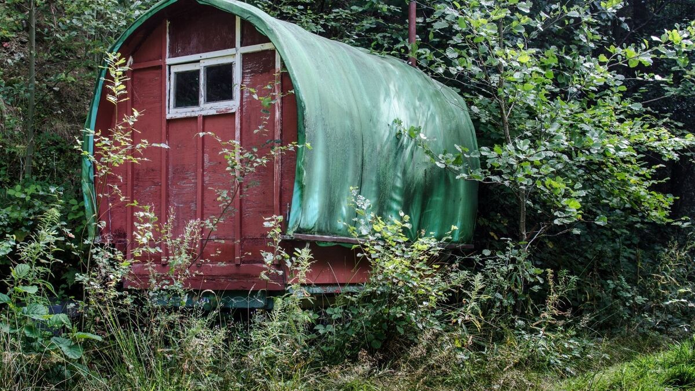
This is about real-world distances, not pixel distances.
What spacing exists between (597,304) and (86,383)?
5643mm

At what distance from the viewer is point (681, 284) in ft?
24.6

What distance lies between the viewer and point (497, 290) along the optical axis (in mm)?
5582

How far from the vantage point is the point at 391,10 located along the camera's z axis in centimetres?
942

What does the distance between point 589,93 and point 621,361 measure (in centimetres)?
252

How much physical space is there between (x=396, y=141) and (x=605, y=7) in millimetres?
2425

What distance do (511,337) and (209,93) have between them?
3.30m

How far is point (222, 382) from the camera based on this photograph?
392 centimetres

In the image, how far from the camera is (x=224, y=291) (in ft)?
17.1

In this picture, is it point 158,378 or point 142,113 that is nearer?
point 158,378

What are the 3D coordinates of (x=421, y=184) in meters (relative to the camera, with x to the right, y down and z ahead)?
(0.75, -0.11, 6.36)

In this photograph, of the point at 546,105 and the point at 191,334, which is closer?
the point at 191,334

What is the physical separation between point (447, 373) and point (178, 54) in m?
3.68

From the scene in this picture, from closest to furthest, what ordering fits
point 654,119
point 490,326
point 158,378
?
point 158,378 < point 490,326 < point 654,119

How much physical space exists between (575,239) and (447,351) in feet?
17.0

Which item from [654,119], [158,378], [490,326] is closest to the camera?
[158,378]

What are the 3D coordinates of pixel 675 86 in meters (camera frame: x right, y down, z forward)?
(5.10, -1.70, 9.79)

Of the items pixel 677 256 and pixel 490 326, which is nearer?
pixel 490 326

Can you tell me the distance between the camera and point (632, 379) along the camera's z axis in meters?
4.44

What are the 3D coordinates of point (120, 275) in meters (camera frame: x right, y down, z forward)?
(-1.52, 0.54, 4.22)

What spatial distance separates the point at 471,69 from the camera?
599 centimetres

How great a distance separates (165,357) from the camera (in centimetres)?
419

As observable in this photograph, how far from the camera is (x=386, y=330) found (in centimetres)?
477
